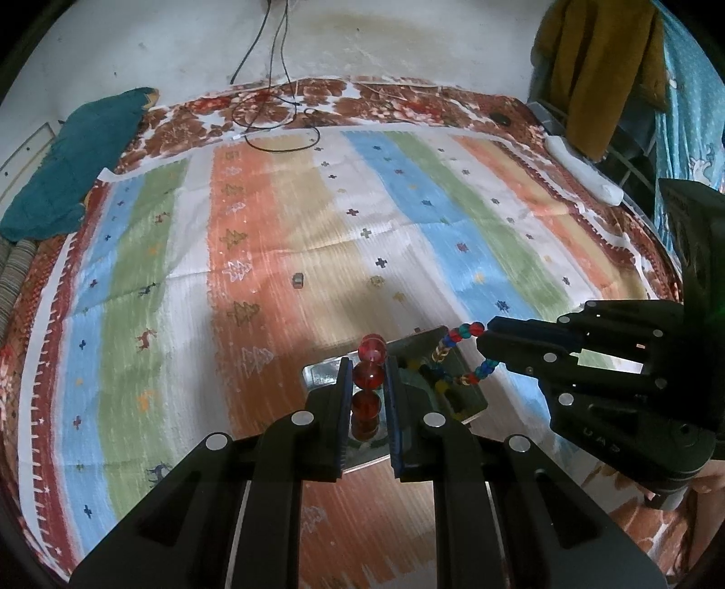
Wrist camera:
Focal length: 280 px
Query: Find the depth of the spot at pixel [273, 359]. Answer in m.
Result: 0.271 m.
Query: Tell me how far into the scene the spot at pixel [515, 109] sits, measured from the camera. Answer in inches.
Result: 33.8 in.
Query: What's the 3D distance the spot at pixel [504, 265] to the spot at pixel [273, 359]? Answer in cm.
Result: 36.6 cm.
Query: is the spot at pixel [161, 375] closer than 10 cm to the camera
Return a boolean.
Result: False
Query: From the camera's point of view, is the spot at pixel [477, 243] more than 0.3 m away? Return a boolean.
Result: True
